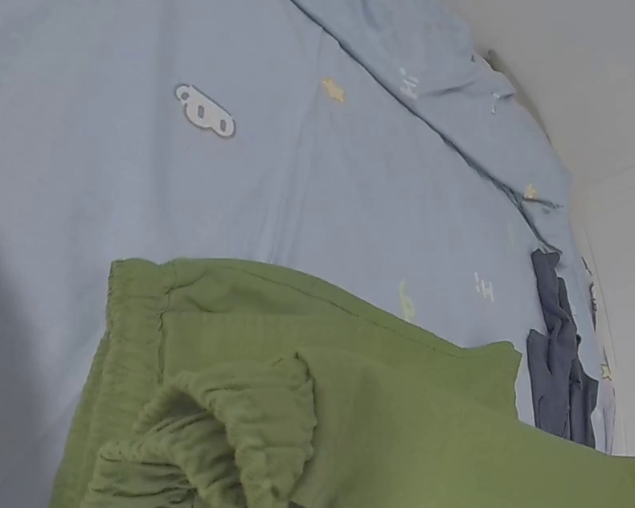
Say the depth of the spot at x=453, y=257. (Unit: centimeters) The spot at x=453, y=257 sits about 49.2 centimeters away.
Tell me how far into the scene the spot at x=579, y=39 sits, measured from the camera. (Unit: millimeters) Maybe 1382 millimeters.
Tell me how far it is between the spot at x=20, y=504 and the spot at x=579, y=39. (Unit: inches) Roughly 75.3 inches in a straight line.
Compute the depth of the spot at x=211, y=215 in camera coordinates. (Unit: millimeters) About 256 millimeters.
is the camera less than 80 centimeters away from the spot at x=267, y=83 yes
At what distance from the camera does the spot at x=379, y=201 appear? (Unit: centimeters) Approximately 41.3 centimeters.
